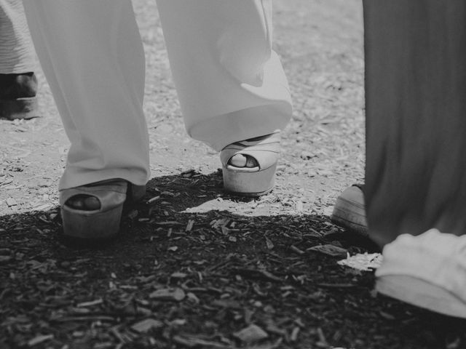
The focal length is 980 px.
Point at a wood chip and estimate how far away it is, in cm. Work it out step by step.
Location: (329, 250)
Edge pixels: (306, 249), (346, 252)
Apparent size = √((346 − 306)² + (252 − 249)²) = 40 px
Physical size ≈ 6.4 cm
Depth = focal length × physical size ÷ apparent size = 980 × 6.4 ÷ 40 = 156.8 cm
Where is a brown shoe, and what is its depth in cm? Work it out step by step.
Location: (351, 210)
Edge pixels: (349, 187), (352, 232)
Apparent size = √((352 − 349)² + (232 − 187)²) = 45 px
Physical size ≈ 7.3 cm
Depth = focal length × physical size ÷ apparent size = 980 × 7.3 ÷ 45 = 159.0 cm
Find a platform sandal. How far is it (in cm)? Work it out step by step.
Location: (101, 215)
Edge pixels: (63, 227), (143, 185)
Apparent size = √((143 − 63)² + (227 − 185)²) = 90 px
Physical size ≈ 14.3 cm
Depth = focal length × physical size ÷ apparent size = 980 × 14.3 ÷ 90 = 155.7 cm
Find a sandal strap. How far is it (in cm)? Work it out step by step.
Location: (100, 192)
Edge pixels: (60, 195), (127, 191)
Apparent size = √((127 − 60)² + (195 − 191)²) = 67 px
Physical size ≈ 10.6 cm
Depth = focal length × physical size ÷ apparent size = 980 × 10.6 ÷ 67 = 155.0 cm
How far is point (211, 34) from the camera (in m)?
1.656
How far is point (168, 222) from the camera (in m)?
1.644
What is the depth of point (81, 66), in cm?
149.4
